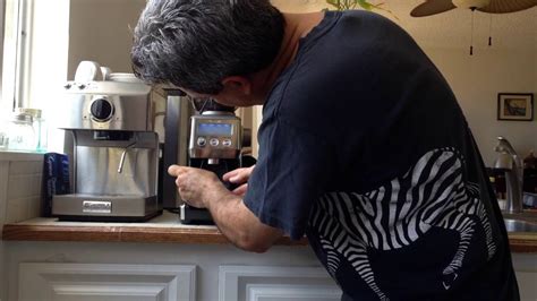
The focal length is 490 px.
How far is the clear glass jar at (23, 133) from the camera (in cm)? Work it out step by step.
Opposite edges: (21, 112), (21, 150)
Real span ≈ 10.4 cm
Span in pixels = 150 − 112 = 38 px
Distance = focal length × real span ÷ span in pixels = 490 × 10.4 ÷ 38 = 134.1 cm
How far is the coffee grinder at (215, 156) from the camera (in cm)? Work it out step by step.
Opposite edges: (224, 105), (212, 224)
Real span ≈ 29.3 cm
Span in pixels = √((224 − 212)² + (224 − 105)²) = 120 px
Distance = focal length × real span ÷ span in pixels = 490 × 29.3 ÷ 120 = 119.6 cm
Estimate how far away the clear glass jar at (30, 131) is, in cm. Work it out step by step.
Opposite edges: (28, 108), (28, 150)
Real span ≈ 12.1 cm
Span in pixels = 150 − 108 = 42 px
Distance = focal length × real span ÷ span in pixels = 490 × 12.1 ÷ 42 = 141.2 cm
